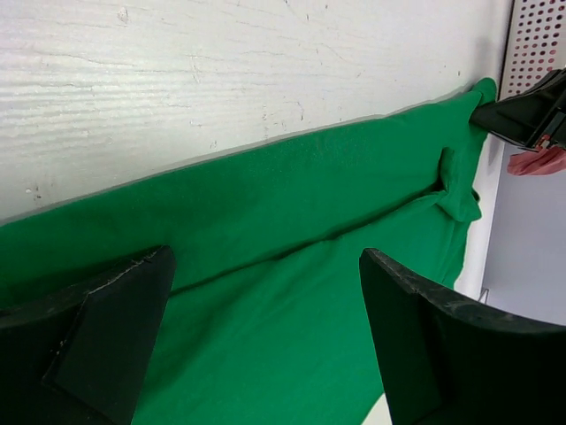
Looking at this photo, what's the depth of the spot at (270, 149)?
[a] 31.3 cm [b] 11.3 cm [c] 18.8 cm [d] 52.1 cm
Answer:
[c] 18.8 cm
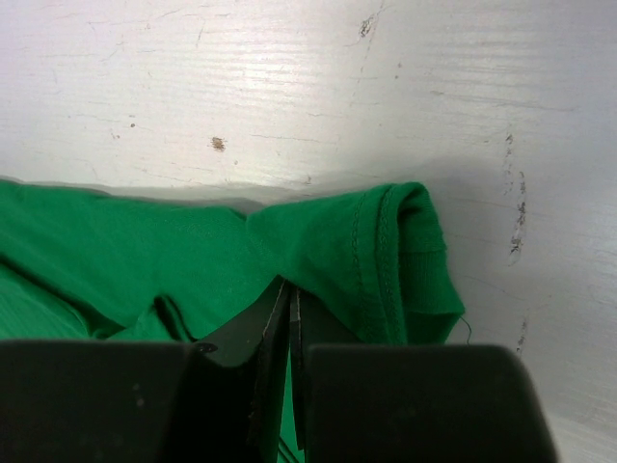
Looking at this photo, what's the depth of the spot at (390, 194)?
[a] 10.8 cm [b] 15.2 cm
Answer:
[a] 10.8 cm
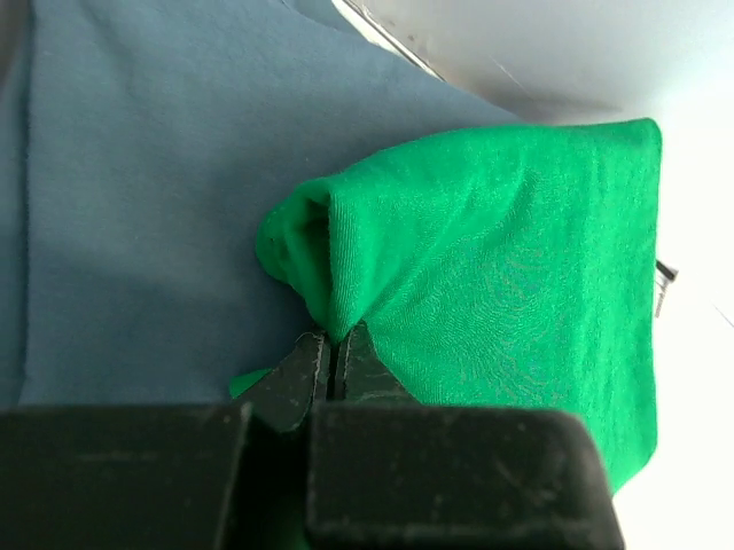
Looking at this photo, what's the depth of the spot at (442, 33)?
[a] 4.7 cm [b] 2.2 cm [c] 21.8 cm [d] 10.1 cm
Answer:
[c] 21.8 cm
